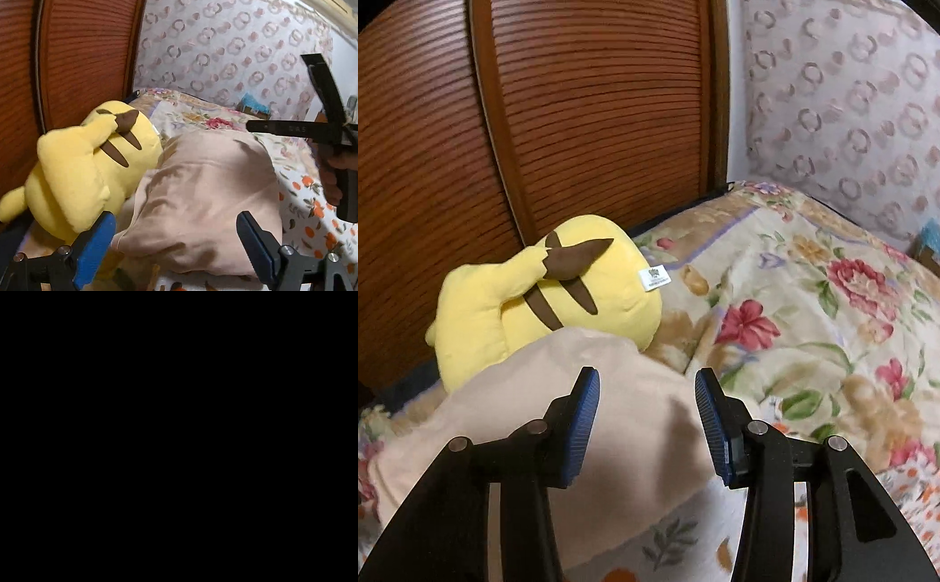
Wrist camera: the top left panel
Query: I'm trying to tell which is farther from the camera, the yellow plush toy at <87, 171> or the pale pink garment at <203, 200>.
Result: yellow plush toy
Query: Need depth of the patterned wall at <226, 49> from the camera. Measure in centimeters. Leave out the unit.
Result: 167.1
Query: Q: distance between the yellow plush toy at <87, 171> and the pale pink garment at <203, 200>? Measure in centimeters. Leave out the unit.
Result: 21.8
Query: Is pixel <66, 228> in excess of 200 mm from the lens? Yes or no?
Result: yes
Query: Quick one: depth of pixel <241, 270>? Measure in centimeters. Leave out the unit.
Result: 11.0
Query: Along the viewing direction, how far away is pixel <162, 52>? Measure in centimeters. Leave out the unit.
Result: 179.7
